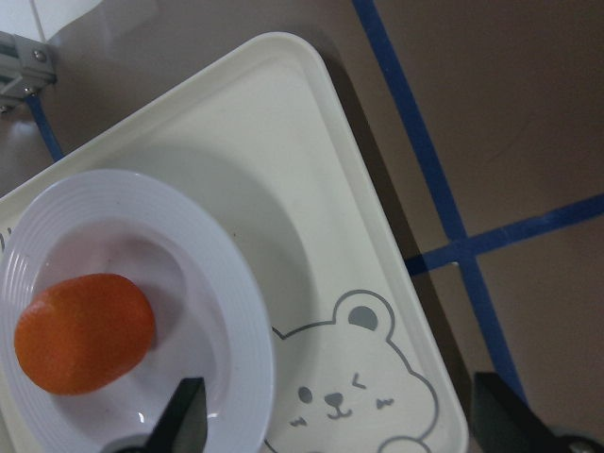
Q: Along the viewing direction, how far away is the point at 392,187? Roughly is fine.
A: The camera is 23 centimeters from the point at 392,187.
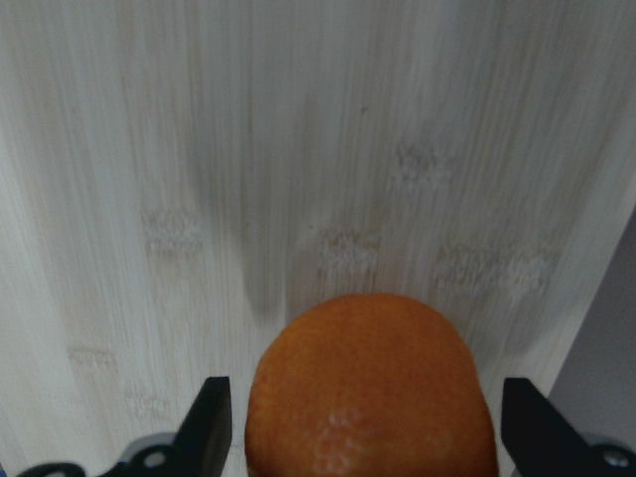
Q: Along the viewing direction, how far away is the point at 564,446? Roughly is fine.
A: The camera is 11 centimeters from the point at 564,446.
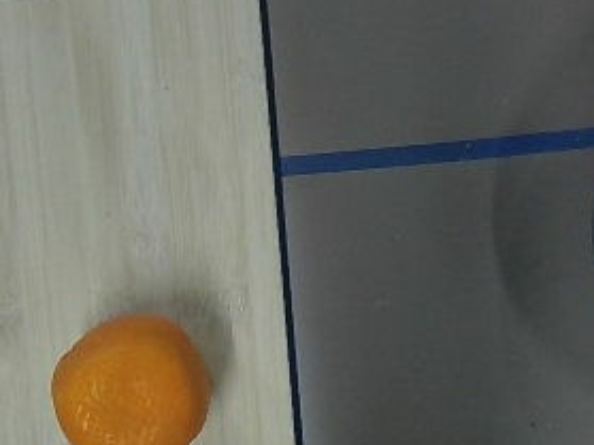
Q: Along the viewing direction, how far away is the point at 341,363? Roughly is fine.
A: The camera is 51 centimeters from the point at 341,363.
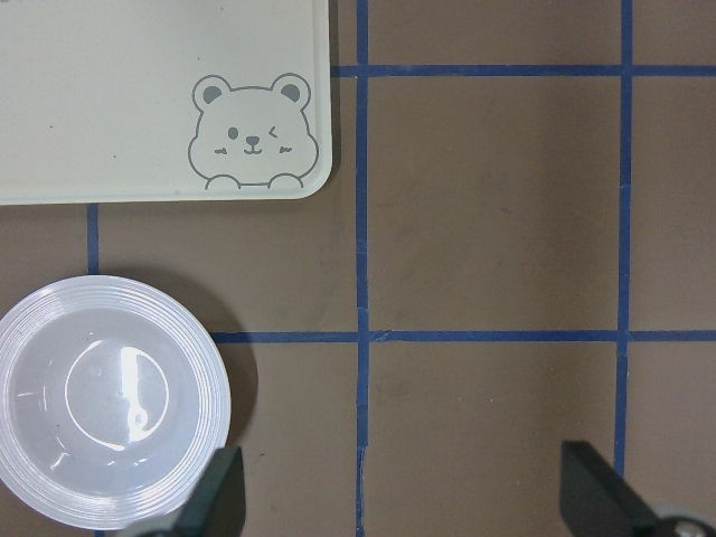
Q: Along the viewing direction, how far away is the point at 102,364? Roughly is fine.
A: The camera is 47 centimeters from the point at 102,364.
